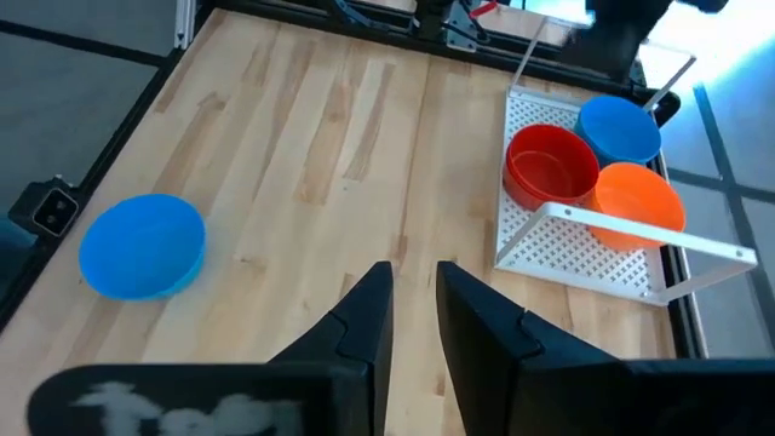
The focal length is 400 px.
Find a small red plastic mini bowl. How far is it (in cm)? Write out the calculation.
Location: (552, 170)
Edge pixels: (505, 167), (598, 167)
Span in the image = 598 - 505 = 93 px
Physical span ≈ 12.2 cm
Depth = focal length * physical span / span in the image = 400 * 12.2 / 93 = 52.5 cm
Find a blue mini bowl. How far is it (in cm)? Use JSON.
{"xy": [141, 254], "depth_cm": 43.8}
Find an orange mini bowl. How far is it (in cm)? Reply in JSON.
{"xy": [633, 195], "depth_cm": 54.0}
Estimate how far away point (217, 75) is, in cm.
58.5
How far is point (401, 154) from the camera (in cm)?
55.6
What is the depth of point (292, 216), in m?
0.489
